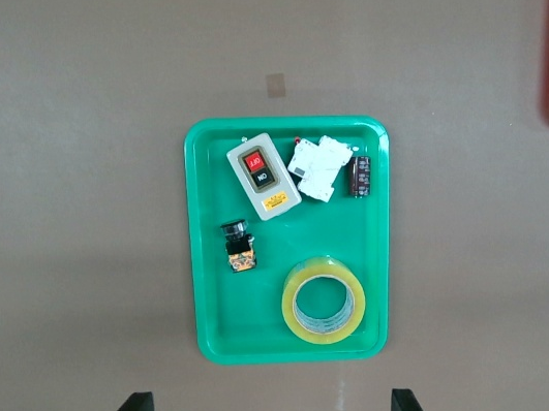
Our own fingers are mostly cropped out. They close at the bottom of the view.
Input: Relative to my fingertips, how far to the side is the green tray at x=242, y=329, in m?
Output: 0.074 m left, approximately.
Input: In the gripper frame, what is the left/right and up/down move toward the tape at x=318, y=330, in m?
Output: Move the gripper 0.035 m right and 0.084 m down.
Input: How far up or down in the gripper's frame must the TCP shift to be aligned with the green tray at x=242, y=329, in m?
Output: Move 0.094 m down.
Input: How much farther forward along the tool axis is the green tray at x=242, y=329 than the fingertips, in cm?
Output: Still 40.8 cm.
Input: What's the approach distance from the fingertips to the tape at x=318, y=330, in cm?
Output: Roughly 37.1 cm ahead of the tips.
